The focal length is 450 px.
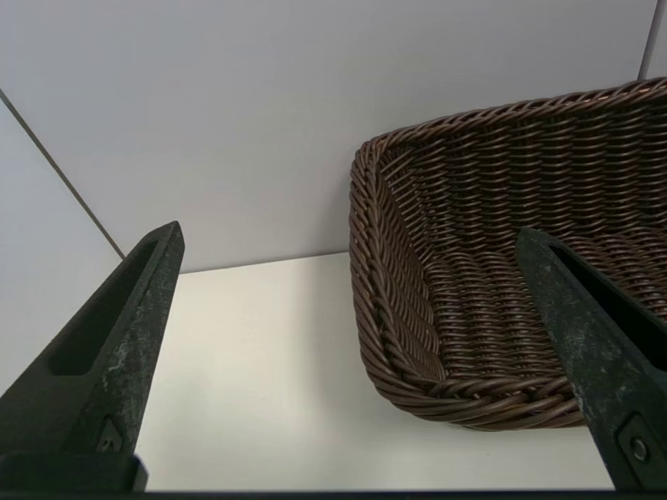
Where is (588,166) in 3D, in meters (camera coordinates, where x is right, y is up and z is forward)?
(0.166, 0.055, 0.300)

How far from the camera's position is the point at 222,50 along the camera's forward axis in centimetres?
27.5

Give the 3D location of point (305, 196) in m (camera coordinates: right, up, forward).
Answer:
(-0.023, 0.042, 0.355)

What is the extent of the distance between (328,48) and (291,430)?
0.240m

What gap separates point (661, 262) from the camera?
0.299 meters

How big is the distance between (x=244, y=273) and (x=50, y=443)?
34.6cm

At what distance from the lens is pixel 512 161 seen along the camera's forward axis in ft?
0.989

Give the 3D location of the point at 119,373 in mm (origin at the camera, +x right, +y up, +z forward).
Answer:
(-38, -22, 76)

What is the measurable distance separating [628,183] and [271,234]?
0.863ft

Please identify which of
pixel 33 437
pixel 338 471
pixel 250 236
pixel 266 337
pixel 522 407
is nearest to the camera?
pixel 33 437

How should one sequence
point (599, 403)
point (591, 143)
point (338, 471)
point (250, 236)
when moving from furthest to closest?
point (250, 236)
point (591, 143)
point (338, 471)
point (599, 403)

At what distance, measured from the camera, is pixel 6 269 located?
0.946ft

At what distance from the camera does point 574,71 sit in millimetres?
280

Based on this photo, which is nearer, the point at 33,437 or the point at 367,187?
the point at 33,437

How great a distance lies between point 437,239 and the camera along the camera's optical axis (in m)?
0.339

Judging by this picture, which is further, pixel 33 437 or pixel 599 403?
pixel 599 403

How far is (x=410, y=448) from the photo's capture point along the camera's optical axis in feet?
0.856

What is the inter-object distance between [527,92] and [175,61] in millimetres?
226

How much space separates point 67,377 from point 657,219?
14.54 inches

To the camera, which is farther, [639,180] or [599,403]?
[639,180]

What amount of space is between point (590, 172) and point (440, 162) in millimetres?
97

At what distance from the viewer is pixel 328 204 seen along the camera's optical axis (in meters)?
0.358

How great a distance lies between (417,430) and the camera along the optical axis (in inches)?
10.54
